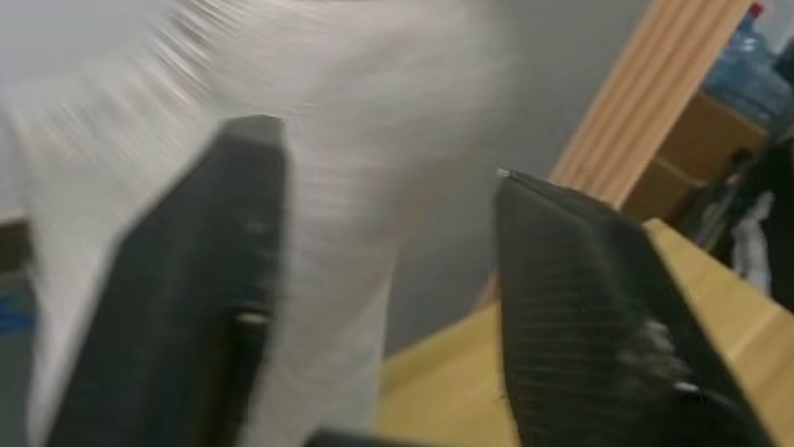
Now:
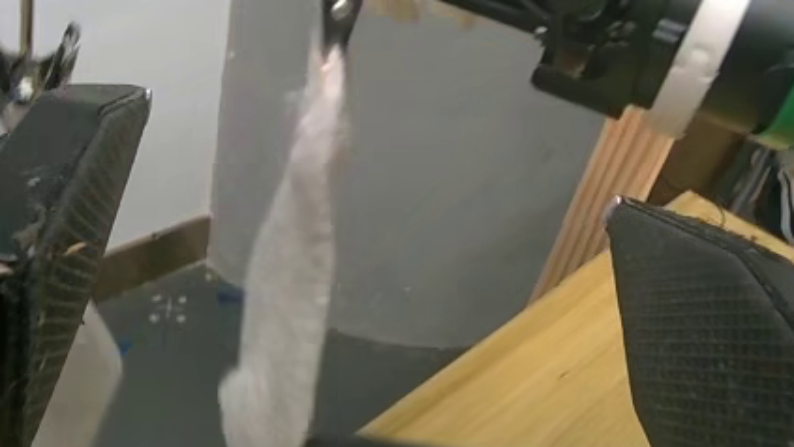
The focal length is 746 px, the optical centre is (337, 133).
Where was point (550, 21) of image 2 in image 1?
moved
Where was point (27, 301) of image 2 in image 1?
on the gripper
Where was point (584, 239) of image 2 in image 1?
hidden
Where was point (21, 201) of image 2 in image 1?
on the gripper
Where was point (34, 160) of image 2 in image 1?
on the gripper
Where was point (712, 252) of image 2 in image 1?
on the gripper
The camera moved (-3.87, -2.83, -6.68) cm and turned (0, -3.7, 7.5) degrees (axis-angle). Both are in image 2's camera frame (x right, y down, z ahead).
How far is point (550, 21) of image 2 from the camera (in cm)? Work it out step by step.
Match in image 1: it moved, so can't triangulate
Depth by eye ≈ 18.7 cm
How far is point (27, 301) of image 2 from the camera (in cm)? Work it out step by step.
Match in image 1: it moves with the camera, so can't triangulate
Depth by eye ≈ 6.3 cm
